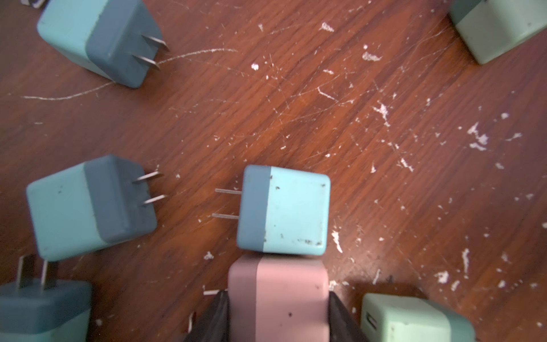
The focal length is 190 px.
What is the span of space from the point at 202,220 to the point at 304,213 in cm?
6.4

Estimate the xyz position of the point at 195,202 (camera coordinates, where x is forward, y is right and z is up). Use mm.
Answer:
(119, -49, -10)

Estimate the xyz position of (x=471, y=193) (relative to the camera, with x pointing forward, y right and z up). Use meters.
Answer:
(0.125, 0.130, -0.004)

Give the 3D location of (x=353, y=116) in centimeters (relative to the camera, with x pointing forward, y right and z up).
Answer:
(12.7, 5.3, 4.3)

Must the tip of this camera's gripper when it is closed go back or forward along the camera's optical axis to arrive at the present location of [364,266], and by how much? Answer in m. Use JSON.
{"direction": "forward", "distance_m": 0.023}

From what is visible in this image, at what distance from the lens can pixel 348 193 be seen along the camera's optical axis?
12.2cm

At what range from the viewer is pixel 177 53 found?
12.7 cm

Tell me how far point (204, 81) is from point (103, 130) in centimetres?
7.0

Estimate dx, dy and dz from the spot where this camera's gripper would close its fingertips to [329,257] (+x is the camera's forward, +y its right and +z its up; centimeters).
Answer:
(2.3, 3.4, 0.9)

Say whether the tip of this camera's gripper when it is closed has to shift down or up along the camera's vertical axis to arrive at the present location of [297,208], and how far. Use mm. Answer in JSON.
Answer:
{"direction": "up", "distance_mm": 40}

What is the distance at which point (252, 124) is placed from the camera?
0.124 metres

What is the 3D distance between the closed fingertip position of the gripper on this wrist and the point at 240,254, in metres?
0.032

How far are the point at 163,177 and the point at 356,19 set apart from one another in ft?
0.538

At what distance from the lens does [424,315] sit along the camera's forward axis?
9.2 cm

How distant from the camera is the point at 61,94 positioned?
0.122m

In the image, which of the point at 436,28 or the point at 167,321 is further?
the point at 436,28

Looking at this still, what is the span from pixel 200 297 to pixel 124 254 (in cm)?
5.2

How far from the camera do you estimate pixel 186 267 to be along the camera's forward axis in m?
0.115

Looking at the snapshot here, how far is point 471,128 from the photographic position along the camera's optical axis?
0.424ft

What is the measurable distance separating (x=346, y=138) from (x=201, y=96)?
9.8 cm

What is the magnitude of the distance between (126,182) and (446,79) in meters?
0.209

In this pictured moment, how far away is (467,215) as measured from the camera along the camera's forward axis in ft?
0.406

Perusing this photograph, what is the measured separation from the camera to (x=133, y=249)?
0.377ft
